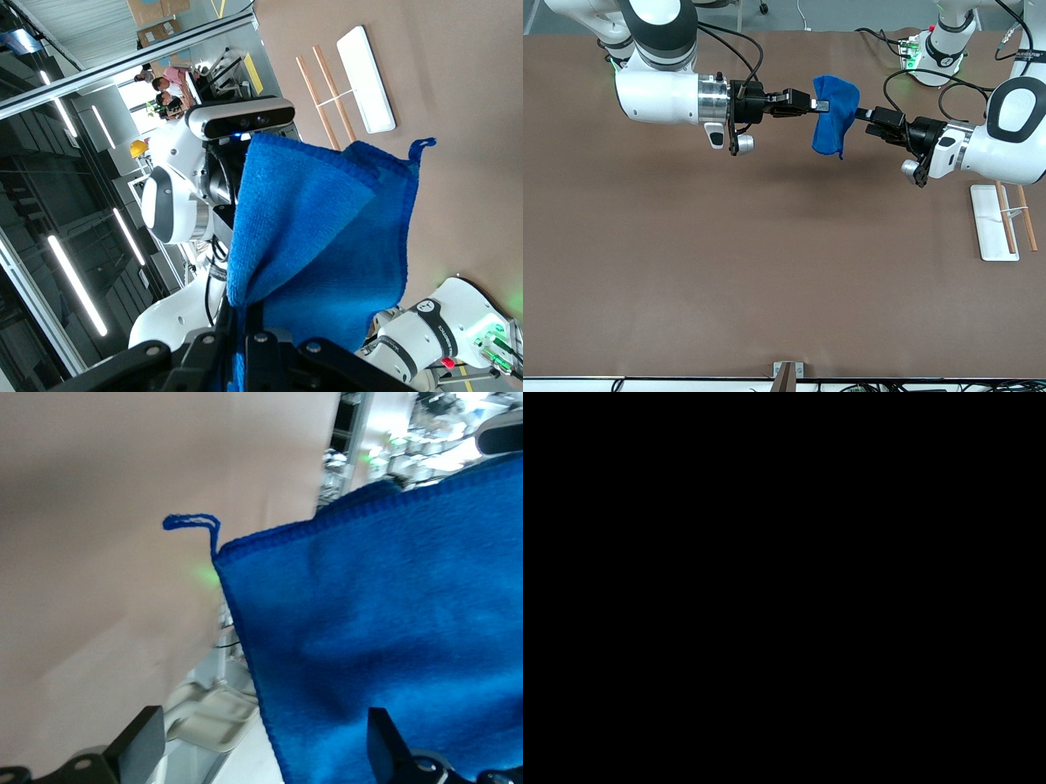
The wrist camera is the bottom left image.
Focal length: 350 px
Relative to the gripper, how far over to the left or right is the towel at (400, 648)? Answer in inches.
Right by 2.7 in
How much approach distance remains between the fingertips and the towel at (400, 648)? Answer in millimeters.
Around 18 mm
